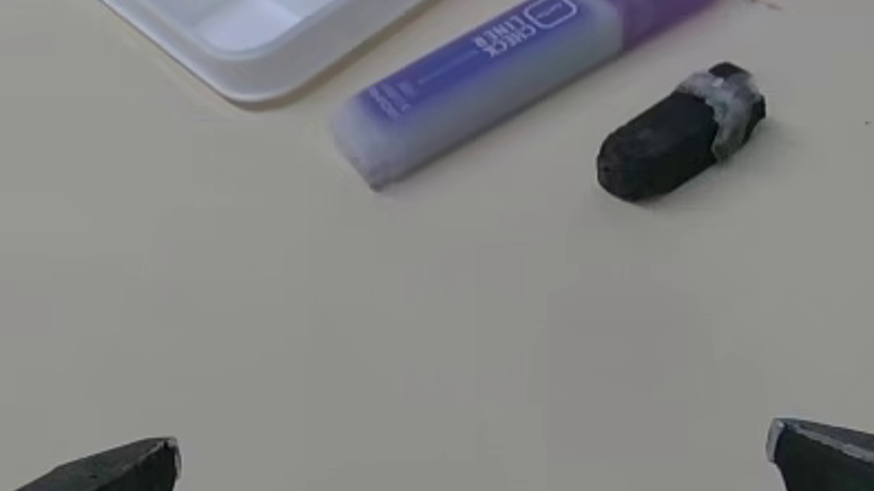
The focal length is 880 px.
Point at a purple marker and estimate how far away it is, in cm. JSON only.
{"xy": [529, 45], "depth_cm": 22.6}
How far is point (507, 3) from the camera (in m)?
0.266
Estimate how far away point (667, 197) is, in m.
0.209
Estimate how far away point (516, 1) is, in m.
0.266
